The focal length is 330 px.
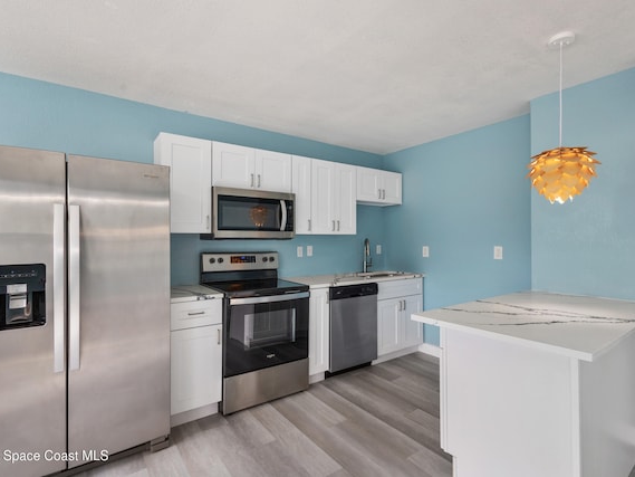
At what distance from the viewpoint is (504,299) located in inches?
87.3

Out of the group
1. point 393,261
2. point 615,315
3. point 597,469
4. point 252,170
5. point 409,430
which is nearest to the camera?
point 597,469

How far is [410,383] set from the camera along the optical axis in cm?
310

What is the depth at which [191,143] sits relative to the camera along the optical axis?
267 cm

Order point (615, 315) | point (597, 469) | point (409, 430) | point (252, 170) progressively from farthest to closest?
point (252, 170) > point (409, 430) > point (615, 315) > point (597, 469)

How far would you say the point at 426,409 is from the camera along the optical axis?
2.62 m

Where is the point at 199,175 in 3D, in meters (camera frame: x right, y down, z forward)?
(-0.98, -0.52, 2.70)

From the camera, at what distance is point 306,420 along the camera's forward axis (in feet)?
8.10

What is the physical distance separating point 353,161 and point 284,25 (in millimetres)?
2510

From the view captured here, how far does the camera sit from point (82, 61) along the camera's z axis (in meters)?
2.09

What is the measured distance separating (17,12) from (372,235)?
12.0ft

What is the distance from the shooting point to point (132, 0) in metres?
1.55

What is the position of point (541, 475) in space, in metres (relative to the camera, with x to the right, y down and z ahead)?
(0.99, 1.04, 1.45)

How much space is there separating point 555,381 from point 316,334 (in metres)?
1.97

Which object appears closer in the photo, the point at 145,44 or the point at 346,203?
the point at 145,44

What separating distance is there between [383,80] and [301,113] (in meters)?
0.88

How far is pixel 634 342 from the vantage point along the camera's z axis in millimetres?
1976

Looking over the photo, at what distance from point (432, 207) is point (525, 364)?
257 cm

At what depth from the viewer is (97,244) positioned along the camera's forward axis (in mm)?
1921

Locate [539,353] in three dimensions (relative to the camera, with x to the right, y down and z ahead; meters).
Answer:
(0.99, 0.51, 1.46)

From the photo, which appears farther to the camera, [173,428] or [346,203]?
[346,203]

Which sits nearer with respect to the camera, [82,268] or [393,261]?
[82,268]

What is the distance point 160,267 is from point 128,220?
0.35m
